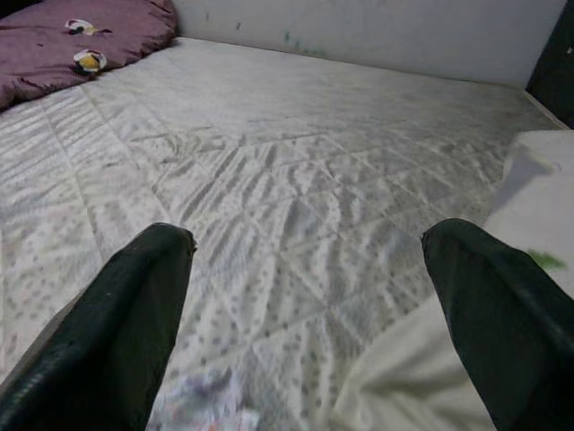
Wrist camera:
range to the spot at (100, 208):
501 millimeters.
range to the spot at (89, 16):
1168 millimeters.
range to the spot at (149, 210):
508 millimeters.
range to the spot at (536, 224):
352 millimeters.
